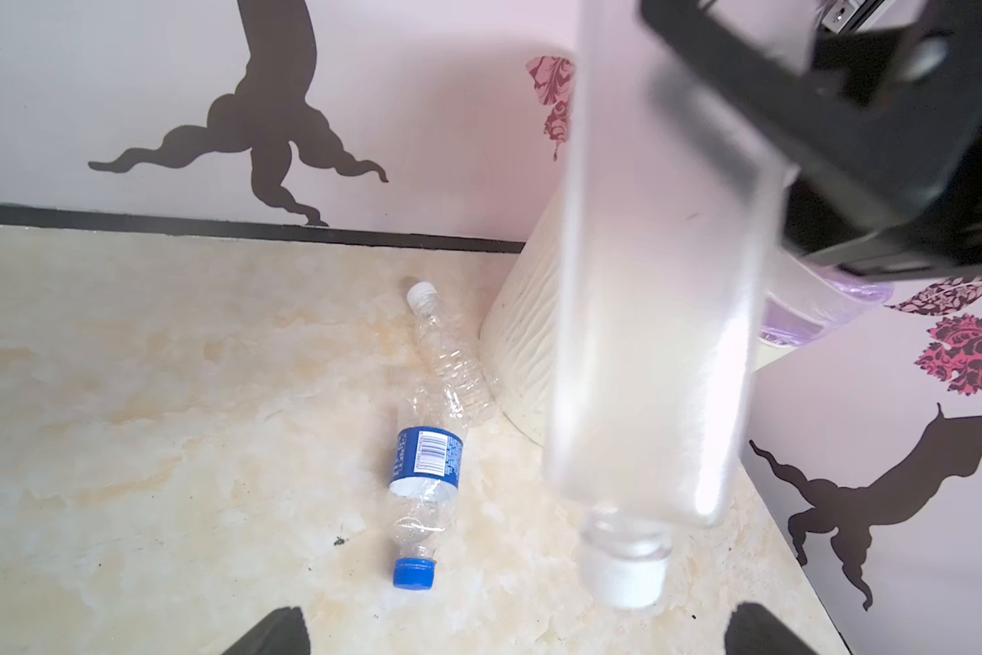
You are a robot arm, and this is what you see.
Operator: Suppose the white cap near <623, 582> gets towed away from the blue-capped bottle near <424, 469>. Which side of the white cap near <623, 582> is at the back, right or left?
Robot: left
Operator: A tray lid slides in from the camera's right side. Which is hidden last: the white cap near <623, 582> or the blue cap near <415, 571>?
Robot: the blue cap
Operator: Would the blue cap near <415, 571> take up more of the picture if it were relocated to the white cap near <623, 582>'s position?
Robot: yes
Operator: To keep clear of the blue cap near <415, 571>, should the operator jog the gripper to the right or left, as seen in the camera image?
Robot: right
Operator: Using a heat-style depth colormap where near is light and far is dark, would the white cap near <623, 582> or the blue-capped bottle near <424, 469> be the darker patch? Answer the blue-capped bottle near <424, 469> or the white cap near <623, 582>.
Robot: the blue-capped bottle
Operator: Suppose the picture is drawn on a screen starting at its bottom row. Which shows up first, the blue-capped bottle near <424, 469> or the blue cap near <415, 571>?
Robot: the blue cap
